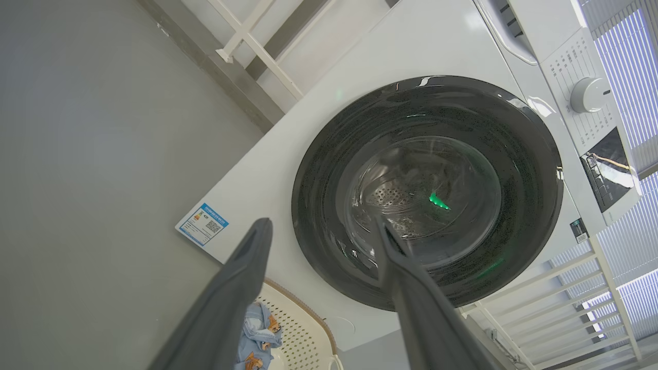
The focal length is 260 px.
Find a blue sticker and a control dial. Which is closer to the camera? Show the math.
Blue sticker: at (204, 224), depth ≈ 53.2 cm
Control dial: at (590, 91), depth ≈ 35.2 cm
Comparison: 35.2 < 53.2
Closer: control dial
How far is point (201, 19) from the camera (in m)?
1.107
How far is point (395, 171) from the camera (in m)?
0.475
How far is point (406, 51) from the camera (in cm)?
35.3
